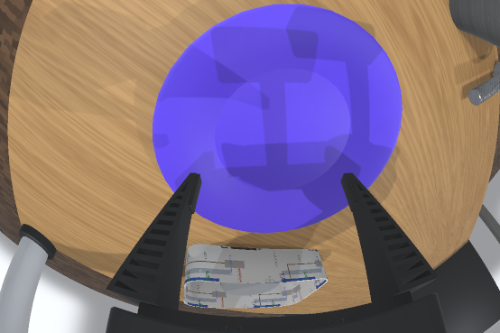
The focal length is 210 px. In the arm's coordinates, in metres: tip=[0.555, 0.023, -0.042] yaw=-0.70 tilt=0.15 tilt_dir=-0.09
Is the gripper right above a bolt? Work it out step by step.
Bolt: pixel (485, 89)
Where the gripper would land: (262, 139)
Error right in the image: about 0.248 m
Error up in the image: about 0.072 m
Image right, in the arm's axes = (cos(yaw), sin(yaw)) = (cos(-0.70), sin(-0.70)) = (0.765, -0.644)
Image up, in the arm's axes = (-sin(yaw), cos(yaw)) = (0.644, 0.765)
Move = error right * image right + error up * image up = 0.248 * (0.765, -0.644) + 0.072 * (0.644, 0.765) = (0.236, -0.105) m
Target = tip + move = (0.555, 0.023) + (0.236, -0.105) = (0.791, -0.082) m
Distance to move = sqrt(0.236^2 + (-0.105)^2) = 0.258 m
Lined up (within 0.02 m)? 0.258 >= 0.02, so no
